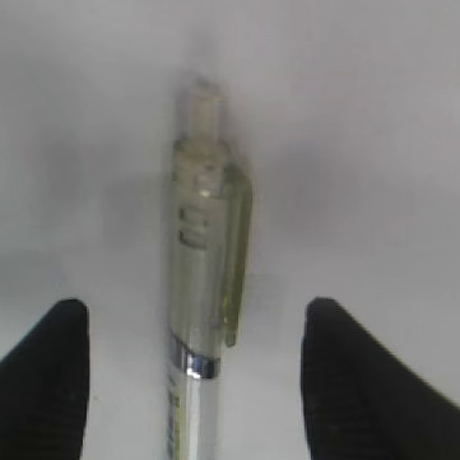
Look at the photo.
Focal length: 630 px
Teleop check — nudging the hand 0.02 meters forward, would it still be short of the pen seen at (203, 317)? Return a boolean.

False

